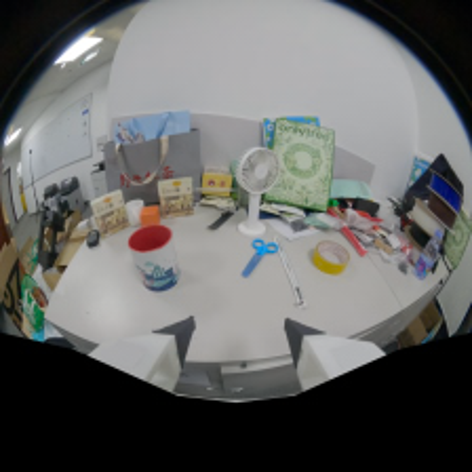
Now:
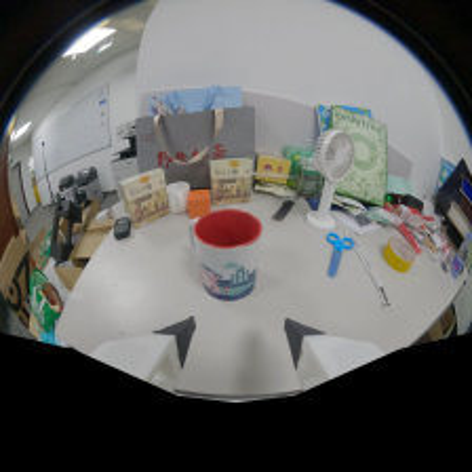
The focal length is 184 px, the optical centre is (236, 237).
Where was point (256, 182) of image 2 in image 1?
[202, 196]
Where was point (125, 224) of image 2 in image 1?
[94, 235]
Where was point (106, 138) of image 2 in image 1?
[87, 148]
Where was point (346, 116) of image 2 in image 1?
[289, 128]
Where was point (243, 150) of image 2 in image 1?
[189, 169]
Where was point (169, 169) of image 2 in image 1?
[129, 189]
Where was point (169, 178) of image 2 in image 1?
[128, 197]
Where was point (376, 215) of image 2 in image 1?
[314, 221]
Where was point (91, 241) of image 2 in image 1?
[72, 249]
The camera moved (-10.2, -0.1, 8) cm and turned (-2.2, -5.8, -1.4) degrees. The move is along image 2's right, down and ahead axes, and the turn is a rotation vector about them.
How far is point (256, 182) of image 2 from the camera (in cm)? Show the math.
Match in image 1: (202, 196)
Lens distortion: small
Without the rotation = (202, 196) rotated by (2.2, 5.8, 1.4) degrees = (222, 189)
Disparity in x = 222 - 256 = -34 px
Pixels from centre = 222 - 236 = -14 px
Depth = (focal length · move right - pixels from centre · move ahead) / disparity = (184 · (-10.2) - (-14) · 8) / (-34) = (-1876.8 - (-112)) / (-34) = -1764.8 / (-34) = 51.9 cm
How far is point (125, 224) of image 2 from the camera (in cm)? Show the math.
Match in image 1: (94, 235)
Lens distortion: too large to triangulate
Depth by eye ≈ 35.0 cm
